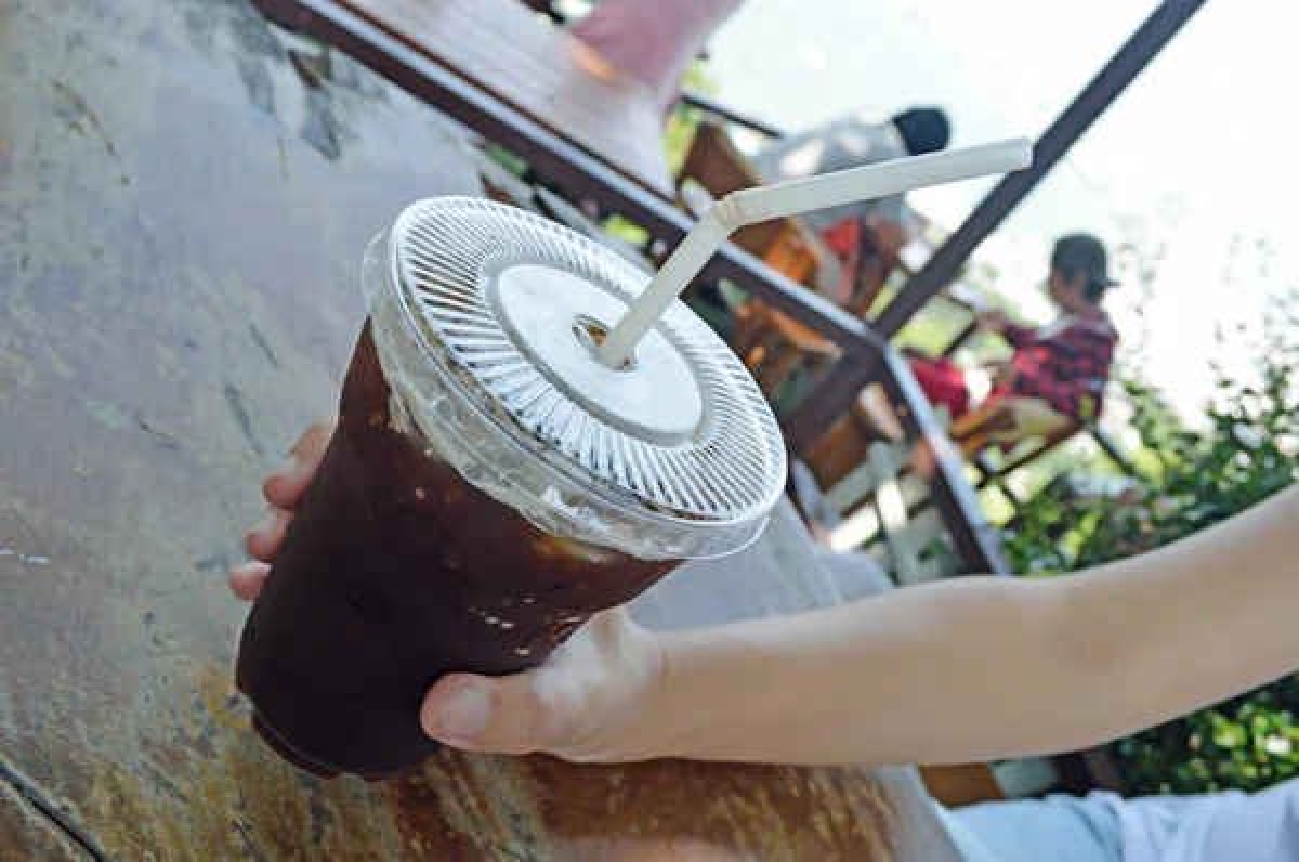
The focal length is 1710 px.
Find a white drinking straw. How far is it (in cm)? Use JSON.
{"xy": [795, 204], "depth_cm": 34.7}
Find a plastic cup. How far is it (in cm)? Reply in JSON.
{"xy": [492, 481], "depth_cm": 33.8}
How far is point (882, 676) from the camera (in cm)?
50.6
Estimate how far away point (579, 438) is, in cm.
33.3
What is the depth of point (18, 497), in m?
0.405
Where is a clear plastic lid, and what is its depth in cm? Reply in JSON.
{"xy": [548, 384], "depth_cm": 33.8}
